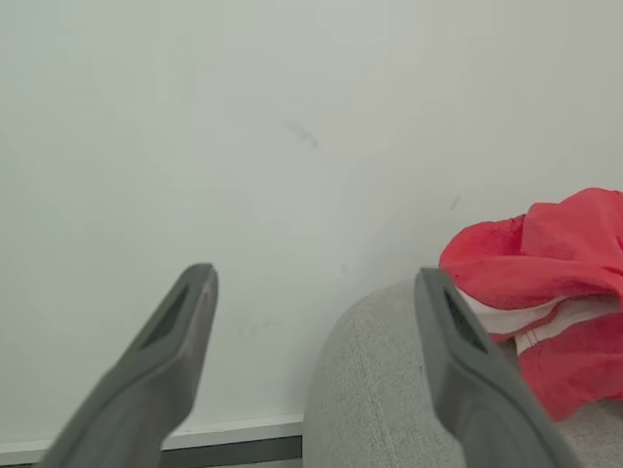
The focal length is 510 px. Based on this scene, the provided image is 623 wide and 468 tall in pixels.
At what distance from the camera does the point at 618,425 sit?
247mm

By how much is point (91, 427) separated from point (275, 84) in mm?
445

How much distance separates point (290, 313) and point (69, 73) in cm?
33.5

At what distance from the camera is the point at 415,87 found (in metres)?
0.494

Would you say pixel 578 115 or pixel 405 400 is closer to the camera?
pixel 405 400

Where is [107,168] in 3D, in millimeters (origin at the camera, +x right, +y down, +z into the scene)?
(-202, -64, 497)

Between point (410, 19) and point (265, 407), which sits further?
point (265, 407)

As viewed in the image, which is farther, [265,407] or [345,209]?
[265,407]

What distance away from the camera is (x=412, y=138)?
516mm

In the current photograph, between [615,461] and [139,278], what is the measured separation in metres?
0.468

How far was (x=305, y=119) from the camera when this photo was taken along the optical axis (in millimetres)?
497

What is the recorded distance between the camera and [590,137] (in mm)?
533

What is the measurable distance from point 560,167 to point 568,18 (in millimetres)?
154

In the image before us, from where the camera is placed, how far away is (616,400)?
26.0 cm

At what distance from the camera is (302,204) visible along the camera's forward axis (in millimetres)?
534

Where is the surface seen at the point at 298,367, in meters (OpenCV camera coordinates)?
(-0.018, 0.168, 0.624)

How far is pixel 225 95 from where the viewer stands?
0.480 meters
